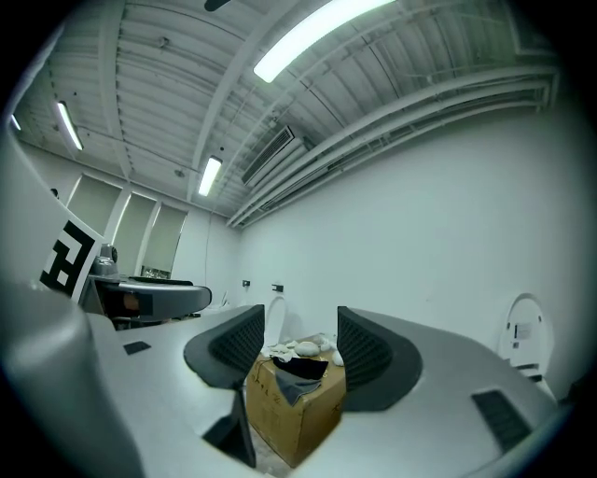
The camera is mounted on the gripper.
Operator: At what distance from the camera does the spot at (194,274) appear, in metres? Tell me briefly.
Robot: Looks like 2.82m.
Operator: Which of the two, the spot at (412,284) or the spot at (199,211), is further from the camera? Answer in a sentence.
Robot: The spot at (199,211) is the farther one.
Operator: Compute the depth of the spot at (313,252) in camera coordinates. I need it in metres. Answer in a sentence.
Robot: The depth is 1.68m.
